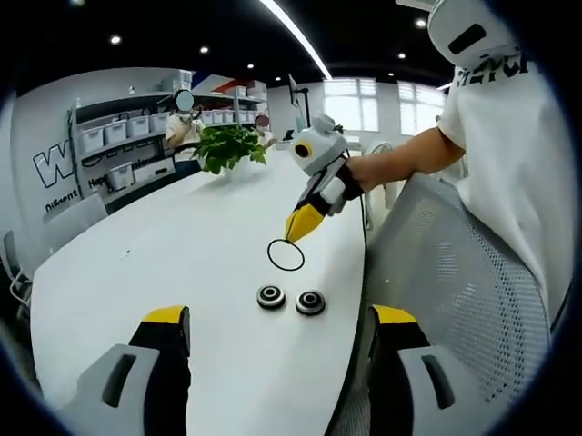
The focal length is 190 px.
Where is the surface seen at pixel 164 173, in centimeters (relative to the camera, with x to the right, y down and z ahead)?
(-152.0, -60.4, 199.9)

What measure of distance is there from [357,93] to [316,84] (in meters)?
1.279

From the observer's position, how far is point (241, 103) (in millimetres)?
3632

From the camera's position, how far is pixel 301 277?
0.327m

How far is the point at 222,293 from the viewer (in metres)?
0.297

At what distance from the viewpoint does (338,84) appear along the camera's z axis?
4.532 metres

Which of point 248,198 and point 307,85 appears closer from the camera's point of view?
point 248,198

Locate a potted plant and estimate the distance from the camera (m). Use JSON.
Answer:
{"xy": [226, 144], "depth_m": 0.820}

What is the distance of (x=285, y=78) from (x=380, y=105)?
2.922 metres

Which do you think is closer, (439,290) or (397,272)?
(439,290)

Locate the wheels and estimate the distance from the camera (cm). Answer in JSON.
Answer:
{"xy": [271, 296], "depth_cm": 26.6}

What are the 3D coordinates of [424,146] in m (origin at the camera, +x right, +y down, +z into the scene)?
(0.267, -0.145, 0.280)

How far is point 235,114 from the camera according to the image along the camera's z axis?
321.6 centimetres

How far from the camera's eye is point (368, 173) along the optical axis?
0.960 ft

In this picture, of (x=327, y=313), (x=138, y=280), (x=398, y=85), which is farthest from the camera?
(x=398, y=85)

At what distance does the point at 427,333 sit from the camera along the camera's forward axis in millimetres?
128

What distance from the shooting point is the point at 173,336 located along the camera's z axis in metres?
0.068

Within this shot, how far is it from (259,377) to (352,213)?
0.477m

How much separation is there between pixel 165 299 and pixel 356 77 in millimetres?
6330

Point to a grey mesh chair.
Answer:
(436, 263)
